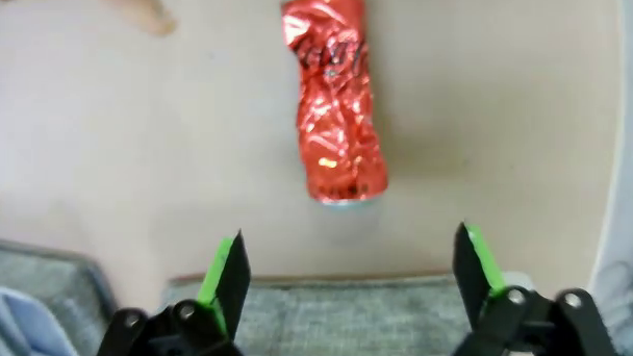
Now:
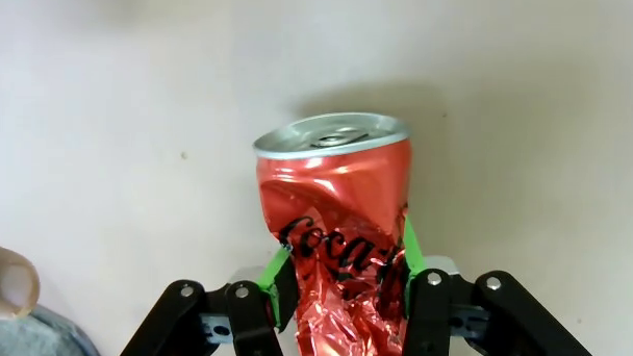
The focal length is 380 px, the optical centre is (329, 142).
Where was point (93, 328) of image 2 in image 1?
[111, 254]
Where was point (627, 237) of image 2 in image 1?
[520, 87]
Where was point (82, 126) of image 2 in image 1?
[137, 51]
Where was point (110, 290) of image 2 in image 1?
[136, 198]
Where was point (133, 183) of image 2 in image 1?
[172, 86]
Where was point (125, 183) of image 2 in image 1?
[166, 88]
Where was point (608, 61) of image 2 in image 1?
out of view
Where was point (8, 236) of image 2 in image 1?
[42, 178]
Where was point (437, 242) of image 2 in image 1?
[379, 94]
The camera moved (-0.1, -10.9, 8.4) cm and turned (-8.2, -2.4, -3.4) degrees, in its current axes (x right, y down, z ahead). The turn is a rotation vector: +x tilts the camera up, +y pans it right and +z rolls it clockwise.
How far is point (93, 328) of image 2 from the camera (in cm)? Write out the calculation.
Match in image 1: (111, 254)
Lens distortion: too large to triangulate
Estimated depth ≈ 25.2 cm
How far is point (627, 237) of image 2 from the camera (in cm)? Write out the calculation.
Match in image 1: (520, 87)
Lens distortion: too large to triangulate
Estimated depth ≈ 14.0 cm
